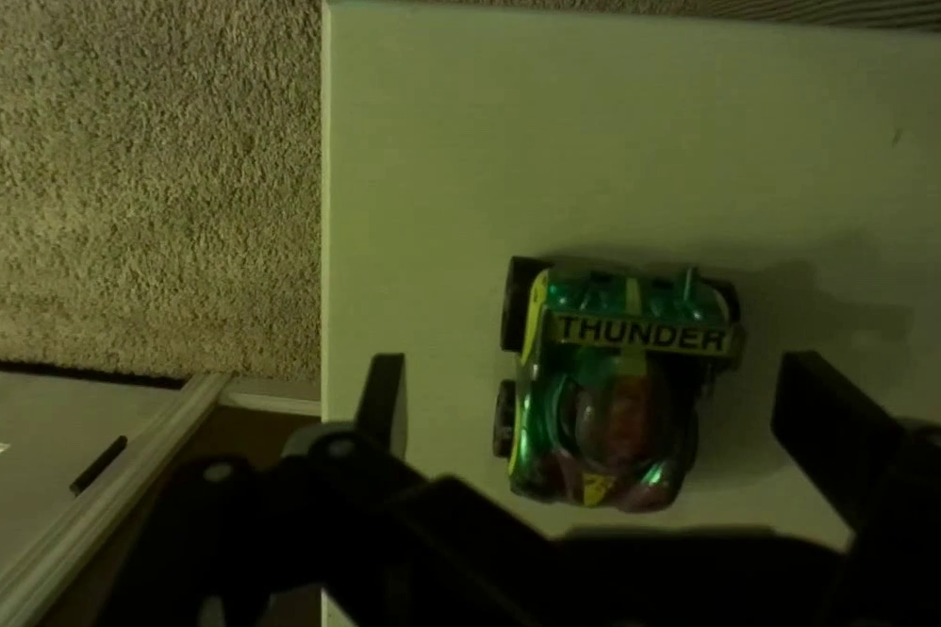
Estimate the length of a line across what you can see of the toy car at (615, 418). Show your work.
Physical span: about 6.9 cm
Endpoints: (610, 506), (626, 271)
Apparent span = sqrt((626 - 610)^2 + (506 - 271)^2) = 236 px
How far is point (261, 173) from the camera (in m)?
0.96
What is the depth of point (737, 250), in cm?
20.9
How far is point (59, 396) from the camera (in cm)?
98.7
